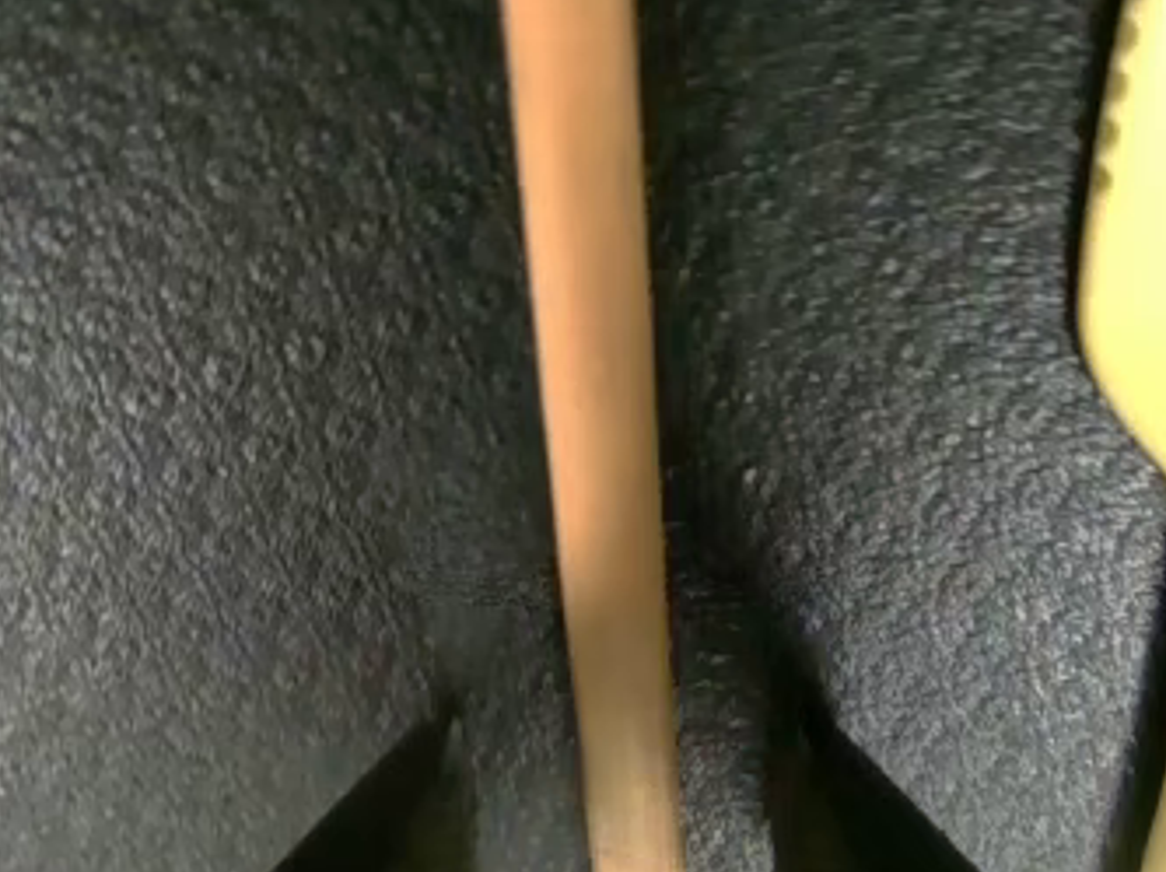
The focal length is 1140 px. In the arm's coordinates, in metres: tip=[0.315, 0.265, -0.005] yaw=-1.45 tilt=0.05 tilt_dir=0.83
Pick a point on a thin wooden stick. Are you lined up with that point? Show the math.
Thin wooden stick: at (625, 677)
Going straight down, the gripper lands at: (617, 781)
Gap right in the image ≈ 0.000 m
Gap up in the image ≈ 0.012 m
Image right, in the arm's axes = (cos(yaw), sin(yaw)) = (cos(-1.45), sin(-1.45)) = (0.121, -0.993)
Image up, in the arm's axes = (-sin(yaw), cos(yaw)) = (0.993, 0.121)
Move = gap right × image right + gap up × image up = 0.000 × (0.121, -0.993) + 0.012 × (0.993, 0.121) = (0.012, 0.001) m
Target = tip + move = (0.315, 0.265) + (0.012, 0.001) = (0.327, 0.266) m
Distance to move = √(0.012² + 0.001²) = 0.012 m
Lined up (within 0.02 m)? 0.012 < 0.02, so yes
